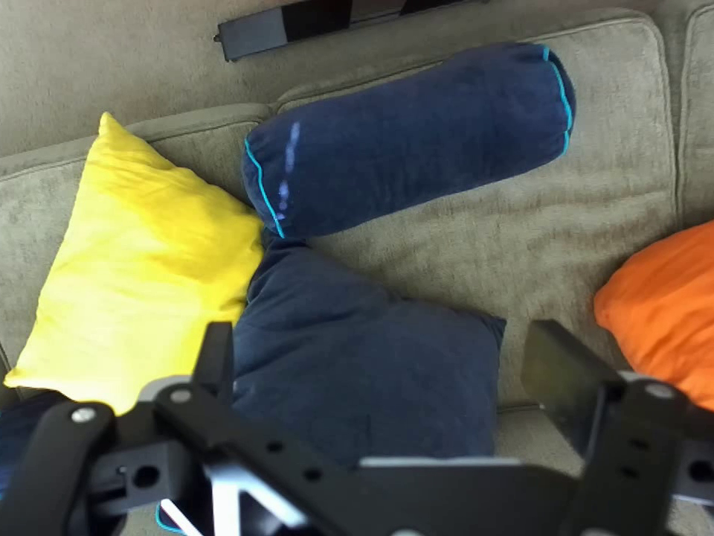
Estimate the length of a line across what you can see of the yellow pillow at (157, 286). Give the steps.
Physical size ≈ 28.3 cm
Edges: (59, 250), (237, 316)
Size in pixels = √((237 - 59)² + (316 - 250)²) = 190 px
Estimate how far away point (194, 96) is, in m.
1.25
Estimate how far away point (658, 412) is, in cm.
11.0
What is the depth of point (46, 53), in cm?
125.7
